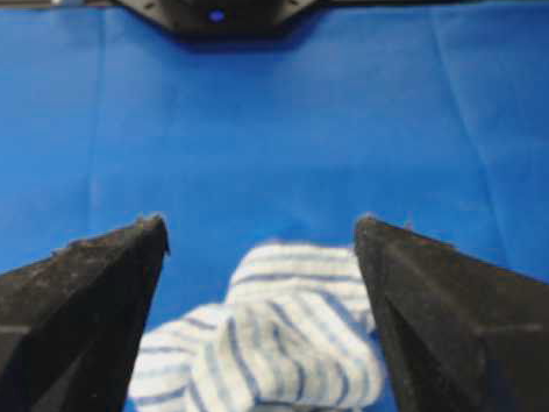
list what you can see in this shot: A crumpled striped cloth, a blue sheet-like backdrop, two dark gripper fingers and a blurry dark object at the top edge.
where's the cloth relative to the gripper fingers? It's between the two fingers, in the lower middle of the view.
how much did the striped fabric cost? Can't tell, nothing in the photo shows a price.
I wonder if the point at (273, 368) is further away from the camera than the surface at (41, 247). Reply YES or NO. NO
